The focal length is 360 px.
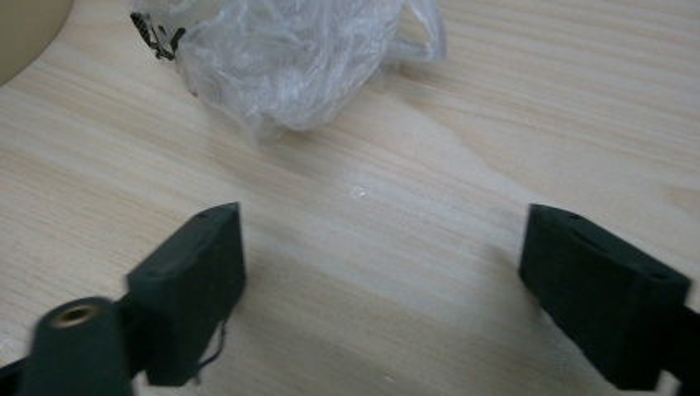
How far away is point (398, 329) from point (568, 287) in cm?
4.3

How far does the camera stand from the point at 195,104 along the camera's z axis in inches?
5.21

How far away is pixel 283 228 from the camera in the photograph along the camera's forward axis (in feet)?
0.361

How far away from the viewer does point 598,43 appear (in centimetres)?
14.5

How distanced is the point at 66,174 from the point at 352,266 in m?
0.101

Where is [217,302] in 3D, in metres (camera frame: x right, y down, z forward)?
(-0.027, 0.021, 0.073)

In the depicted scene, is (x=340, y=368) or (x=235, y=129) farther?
(x=235, y=129)

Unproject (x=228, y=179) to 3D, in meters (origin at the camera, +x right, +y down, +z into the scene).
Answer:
(-0.040, -0.006, 0.118)

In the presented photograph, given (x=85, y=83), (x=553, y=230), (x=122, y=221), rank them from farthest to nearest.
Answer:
(x=85, y=83) → (x=122, y=221) → (x=553, y=230)

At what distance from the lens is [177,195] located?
0.115 meters

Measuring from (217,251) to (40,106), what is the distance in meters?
0.117

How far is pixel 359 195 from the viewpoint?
0.377ft

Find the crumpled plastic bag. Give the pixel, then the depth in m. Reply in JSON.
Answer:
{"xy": [289, 56], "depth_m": 0.096}

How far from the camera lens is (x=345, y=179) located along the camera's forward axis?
0.386ft

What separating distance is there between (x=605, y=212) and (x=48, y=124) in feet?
0.632

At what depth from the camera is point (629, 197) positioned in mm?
114

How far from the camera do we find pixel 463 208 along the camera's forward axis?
113mm

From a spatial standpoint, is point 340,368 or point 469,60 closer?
point 340,368
